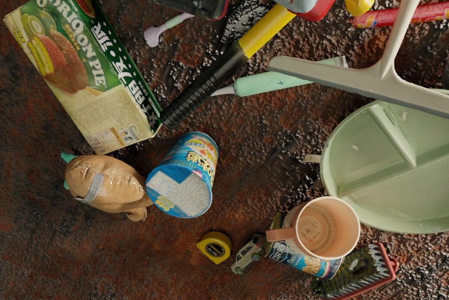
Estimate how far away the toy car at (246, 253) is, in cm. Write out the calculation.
Opposite edges: (261, 234), (237, 274)
Actual size across the view ~ 8.2 cm
Size in the image = sqrt((261 - 237)**2 + (274 - 234)**2) = 47 px
Focal length ~ 450 px
Depth = focal length * actual size / size in the image = 450 * 8.2 / 47 = 78.5 cm
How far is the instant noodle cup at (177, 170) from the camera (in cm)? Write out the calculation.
Opposite edges: (185, 133), (185, 218)
Actual size across the view ~ 12.7 cm
Size in the image = 218 - 133 = 85 px
Depth = focal length * actual size / size in the image = 450 * 12.7 / 85 = 67.2 cm
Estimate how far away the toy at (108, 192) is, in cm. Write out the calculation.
Opposite edges: (66, 166), (152, 203)
Actual size across the view ~ 15.5 cm
Size in the image = sqrt((152 - 66)**2 + (203 - 166)**2) = 94 px
Depth = focal length * actual size / size in the image = 450 * 15.5 / 94 = 74.2 cm
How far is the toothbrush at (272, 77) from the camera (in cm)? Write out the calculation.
Opposite edges: (211, 95), (348, 65)
Actual size across the view ~ 19.0 cm
Size in the image = sqrt((348 - 211)**2 + (95 - 65)**2) = 140 px
Depth = focal length * actual size / size in the image = 450 * 19.0 / 140 = 61.1 cm
